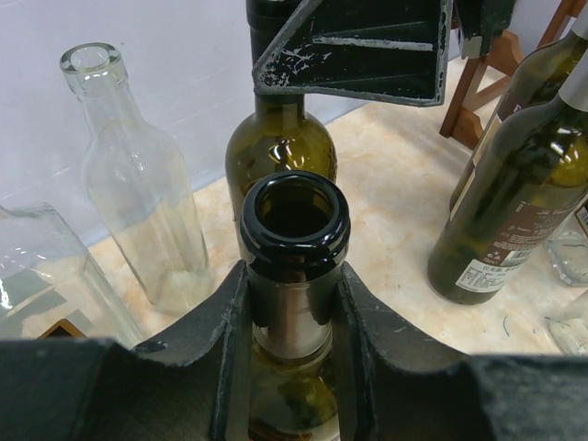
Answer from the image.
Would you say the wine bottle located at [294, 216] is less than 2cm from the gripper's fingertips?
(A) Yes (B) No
B
